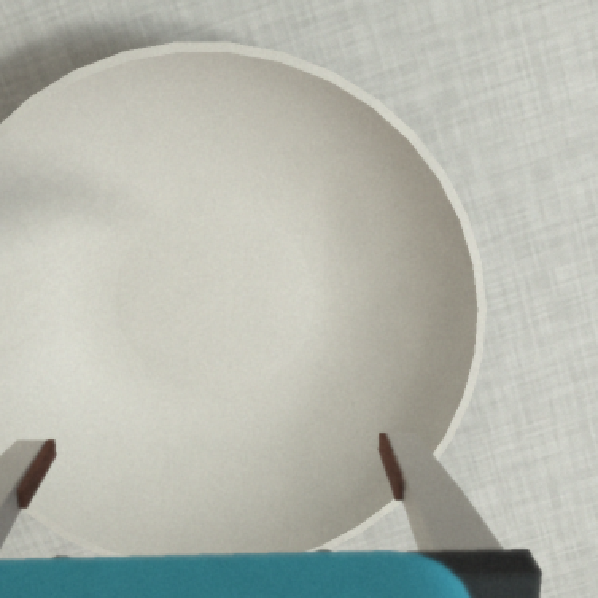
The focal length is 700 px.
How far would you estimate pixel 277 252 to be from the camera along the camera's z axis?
10.63 inches

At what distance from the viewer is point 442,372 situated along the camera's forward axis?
10.12 inches

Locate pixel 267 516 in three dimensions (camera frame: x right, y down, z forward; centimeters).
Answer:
(-1.2, 8.4, 27.4)

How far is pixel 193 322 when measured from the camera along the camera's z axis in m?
0.275

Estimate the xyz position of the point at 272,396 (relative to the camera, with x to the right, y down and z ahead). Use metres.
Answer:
(-0.011, 0.040, 0.286)

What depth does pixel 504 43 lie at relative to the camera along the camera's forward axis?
258 mm

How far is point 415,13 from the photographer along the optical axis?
0.253 m

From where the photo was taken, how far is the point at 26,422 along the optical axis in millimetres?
259

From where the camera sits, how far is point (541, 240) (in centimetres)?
28.0

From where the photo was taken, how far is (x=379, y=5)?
9.90 inches
